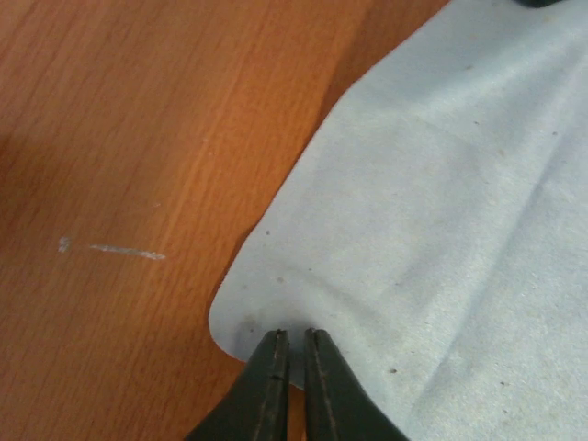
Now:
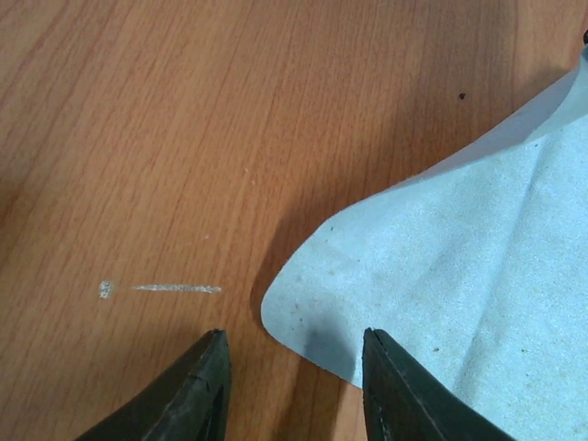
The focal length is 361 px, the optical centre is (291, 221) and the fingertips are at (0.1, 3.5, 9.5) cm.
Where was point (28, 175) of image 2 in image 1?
[11, 134]
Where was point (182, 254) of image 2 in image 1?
[133, 219]
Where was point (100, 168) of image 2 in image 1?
[71, 131]
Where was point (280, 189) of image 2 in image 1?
[236, 162]
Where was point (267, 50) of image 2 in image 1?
[245, 11]
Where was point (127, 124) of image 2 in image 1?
[99, 89]
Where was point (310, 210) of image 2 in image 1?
[265, 187]
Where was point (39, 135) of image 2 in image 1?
[24, 96]
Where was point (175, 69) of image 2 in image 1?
[150, 32]
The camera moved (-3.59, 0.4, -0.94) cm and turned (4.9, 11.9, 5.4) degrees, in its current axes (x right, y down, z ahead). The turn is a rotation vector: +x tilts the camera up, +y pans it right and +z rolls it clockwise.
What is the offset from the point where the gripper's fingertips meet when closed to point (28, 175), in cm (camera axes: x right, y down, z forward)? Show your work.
Same point in image 1: (11, 134)
Lens distortion: small
Without the rotation = (11, 134) rotated by (-4.9, -11.9, -5.4) degrees = (-136, 187)
Parallax in x = -136 − 28 = -164 px
Pixels from centre = -136 − 291 = -427 px
Depth = (focal length × move right − pixels from centre × move ahead) / parallax = (361 × (-3.59) − (-427) × (-0.94)) / (-164) = (-1295.99 − 401.38) / (-164) = -1697.37 / (-164) = 10.3 cm
Right of the camera = (x − centre x) × depth / focal length = (28 − 291) × 10.3 / 361 = -7.5 cm
Down from the camera = (y − centre y) × depth / focal length = (175 − 221) × 10.3 / 361 = -1.3 cm
Offset = (right, down, depth) − fingertips = (-7.5, -1.3, 10.3) − (0.1, 3.5, 9.5) = (-7.6, -4.8, 0.8) cm
If I closed now, would that point be between the fingertips? no
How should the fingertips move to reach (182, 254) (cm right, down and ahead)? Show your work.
Same point in image 1: (133, 219)
Lens distortion: small
Without the rotation = (133, 219) rotated by (-4.9, -11.9, -5.4) degrees = (34, 272)
Parallax in x = 34 − 182 = -148 px
Pixels from centre = 34 − 291 = -257 px
Depth = (focal length × move right − pixels from centre × move ahead) / parallax = (361 × (-3.59) − (-257) × (-0.94)) / (-148) = (-1295.99 − 241.58) / (-148) = -1537.57 / (-148) = 10.4 cm
Right of the camera = (x − centre x) × depth / focal length = (182 − 291) × 10.4 / 361 = -3.1 cm
Down from the camera = (y − centre y) × depth / focal length = (254 − 221) × 10.4 / 361 = 1.0 cm
Offset = (right, down, depth) − fingertips = (-3.1, 1.0, 10.4) − (0.1, 3.5, 9.5) = (-3.2, -2.5, 0.9) cm
If I closed now, would that point be between the fingertips? no
